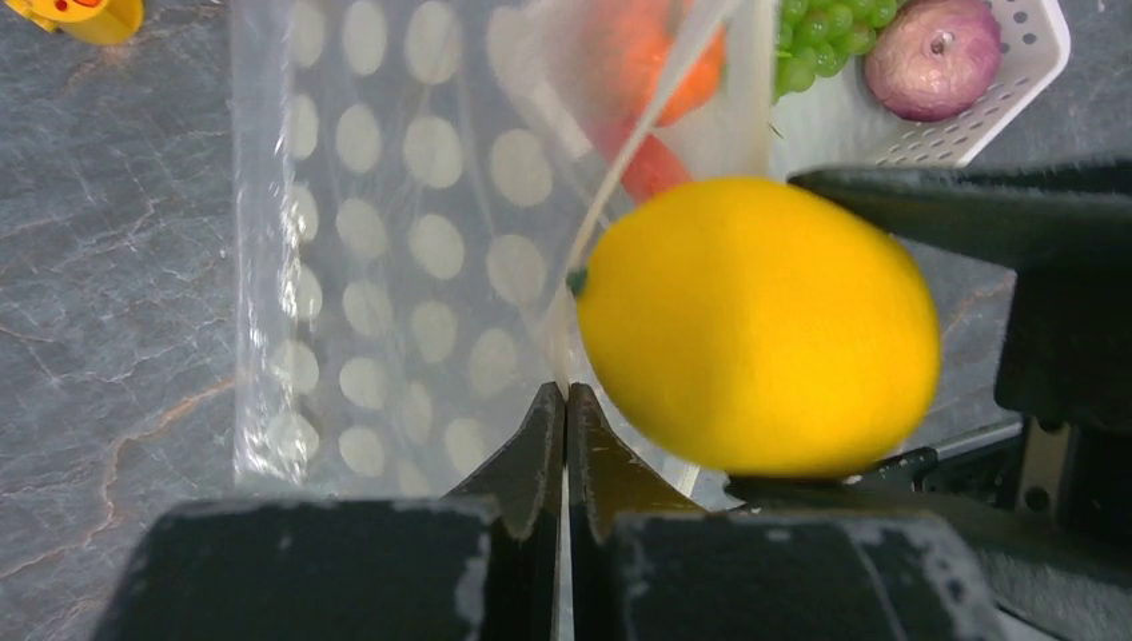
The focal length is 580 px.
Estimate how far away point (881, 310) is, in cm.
10.6
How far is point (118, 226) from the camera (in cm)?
28.3
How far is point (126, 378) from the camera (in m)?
0.292
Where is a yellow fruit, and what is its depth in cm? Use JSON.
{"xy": [760, 326], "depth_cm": 10.4}
